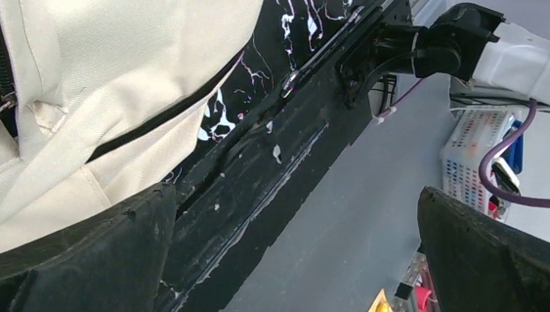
Q: please estimate depth for the spot at (506, 238)
Report lengths in millimetres. Digits only.
A: 89
Q: please estimate depth for the spot at (237, 213)
Report lengths in millimetres. Digits only.
A: 422
Q: please estimate depth for the spot at (447, 22)
Report lengths in millimetres. Digits only.
A: 460
